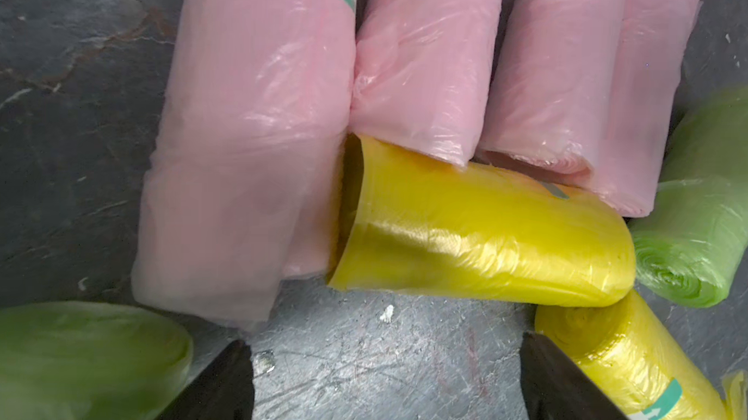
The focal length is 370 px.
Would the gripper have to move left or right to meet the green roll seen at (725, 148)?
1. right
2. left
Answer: 1.
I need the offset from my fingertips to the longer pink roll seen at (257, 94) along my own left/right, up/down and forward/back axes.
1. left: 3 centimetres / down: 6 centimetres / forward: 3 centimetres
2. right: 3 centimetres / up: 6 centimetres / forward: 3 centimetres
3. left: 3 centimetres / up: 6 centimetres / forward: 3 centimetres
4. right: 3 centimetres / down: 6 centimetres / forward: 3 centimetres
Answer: 3.
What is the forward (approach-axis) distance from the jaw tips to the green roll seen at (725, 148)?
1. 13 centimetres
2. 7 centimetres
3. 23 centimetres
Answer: 1.
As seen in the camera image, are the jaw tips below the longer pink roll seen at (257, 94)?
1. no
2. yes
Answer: 2.
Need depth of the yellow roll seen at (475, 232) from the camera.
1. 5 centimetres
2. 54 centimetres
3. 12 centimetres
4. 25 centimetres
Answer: 3.
